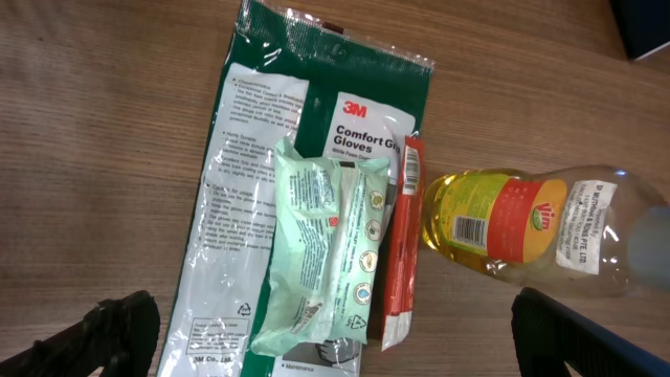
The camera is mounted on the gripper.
Input: Determine whether the slim red packet lies to the right or left of the gripper in image coordinates.
Output: right
Input: Given the location of the pale green wipes pack located at (x=331, y=190), what camera-frame translation (left/right, up/down, forward/back) would bring the slim red packet located at (x=399, y=292) to it? Give it in m. Use signs: + is right and up and forward.
Output: [-0.045, 0.069, -0.035]
